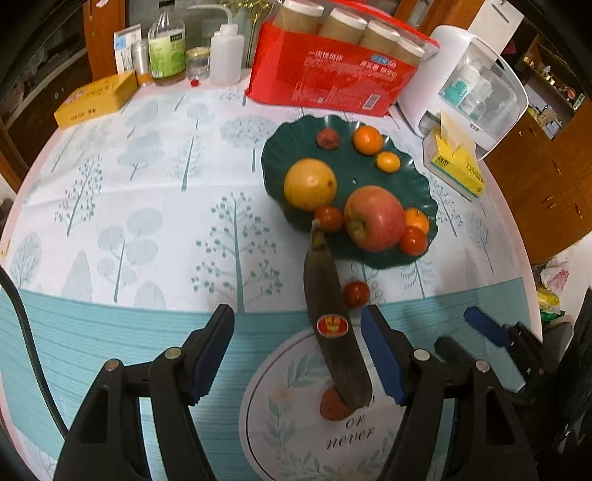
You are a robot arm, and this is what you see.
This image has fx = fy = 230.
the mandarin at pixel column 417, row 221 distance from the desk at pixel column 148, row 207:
0.300 m
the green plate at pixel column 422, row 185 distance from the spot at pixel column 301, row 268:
0.226 m
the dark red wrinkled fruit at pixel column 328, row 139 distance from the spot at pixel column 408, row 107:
0.281 m
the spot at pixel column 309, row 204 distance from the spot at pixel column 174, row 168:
0.169 m
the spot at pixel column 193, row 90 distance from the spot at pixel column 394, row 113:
0.431 m
